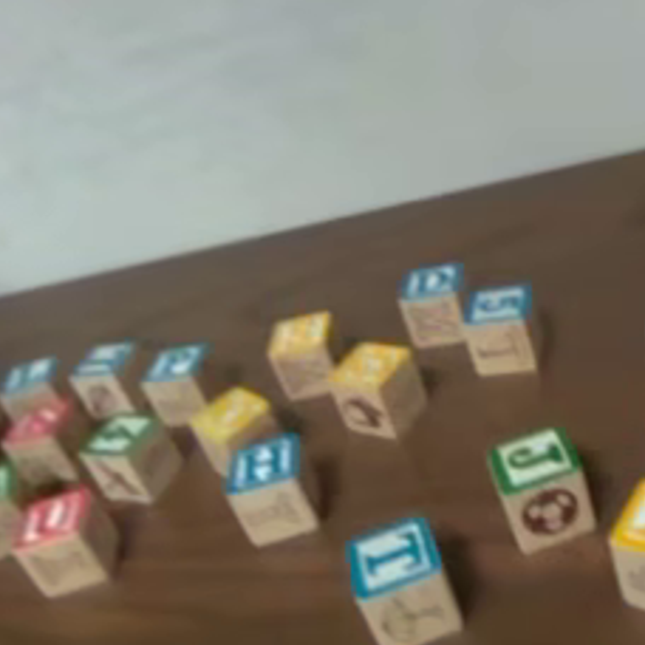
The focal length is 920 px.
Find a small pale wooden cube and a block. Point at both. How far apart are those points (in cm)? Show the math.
Small pale wooden cube: pixel (66, 544), depth ~ 38.4 cm
Block: pixel (400, 589), depth ~ 30.6 cm
Offset in the image plane ~ 14.3 cm
Depth offset = 38.4 - 30.6 = 7.8 cm
Total distance = sqrt(offset in the image plane**2 + depth offset**2) = sqrt(14.3**2 + 7.8**2) = 16.3 cm
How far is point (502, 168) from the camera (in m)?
0.61
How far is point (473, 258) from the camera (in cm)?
54.2
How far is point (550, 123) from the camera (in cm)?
59.5
